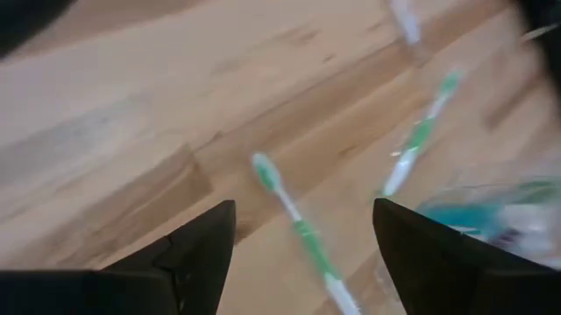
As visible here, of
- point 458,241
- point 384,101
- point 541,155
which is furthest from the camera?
point 541,155

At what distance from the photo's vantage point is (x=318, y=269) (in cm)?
24.3

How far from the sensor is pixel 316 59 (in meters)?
0.265

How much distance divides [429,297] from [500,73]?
0.461 m

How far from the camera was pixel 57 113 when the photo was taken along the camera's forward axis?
0.572 ft

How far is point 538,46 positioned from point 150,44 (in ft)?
1.872

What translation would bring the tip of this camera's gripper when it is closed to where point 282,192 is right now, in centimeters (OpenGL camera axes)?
(-1.0, -0.7, -12.7)

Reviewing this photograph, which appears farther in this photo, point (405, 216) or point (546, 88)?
point (546, 88)

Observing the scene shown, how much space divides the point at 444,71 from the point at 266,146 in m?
0.263

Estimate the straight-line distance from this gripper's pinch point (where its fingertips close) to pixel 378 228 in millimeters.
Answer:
26

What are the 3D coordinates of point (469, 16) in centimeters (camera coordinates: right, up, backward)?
(25.8, 19.9, -38.6)

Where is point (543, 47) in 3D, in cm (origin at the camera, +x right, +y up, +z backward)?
(41.6, 17.9, -44.7)

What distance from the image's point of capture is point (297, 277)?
0.234 metres

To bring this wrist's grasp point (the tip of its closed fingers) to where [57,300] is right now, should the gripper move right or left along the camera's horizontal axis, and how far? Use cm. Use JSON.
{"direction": "left", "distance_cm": 3.8}

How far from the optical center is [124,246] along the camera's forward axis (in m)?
0.183

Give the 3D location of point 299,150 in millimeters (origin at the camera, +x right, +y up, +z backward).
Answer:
(15, 9, -247)

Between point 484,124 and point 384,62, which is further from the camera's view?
point 484,124

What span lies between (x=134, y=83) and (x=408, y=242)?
0.195m

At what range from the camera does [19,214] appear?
16.2 cm

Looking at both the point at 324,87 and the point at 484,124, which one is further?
the point at 484,124

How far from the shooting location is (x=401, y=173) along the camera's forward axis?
29.9cm

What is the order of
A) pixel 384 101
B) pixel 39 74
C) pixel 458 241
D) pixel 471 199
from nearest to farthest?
pixel 458 241
pixel 39 74
pixel 384 101
pixel 471 199

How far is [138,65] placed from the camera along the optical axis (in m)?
0.198

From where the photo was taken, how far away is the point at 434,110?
333 millimetres

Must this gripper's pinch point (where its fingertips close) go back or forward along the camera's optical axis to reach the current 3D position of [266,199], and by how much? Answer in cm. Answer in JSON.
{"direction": "forward", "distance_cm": 12.0}

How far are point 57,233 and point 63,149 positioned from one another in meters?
0.051

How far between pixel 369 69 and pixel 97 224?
27.3 cm
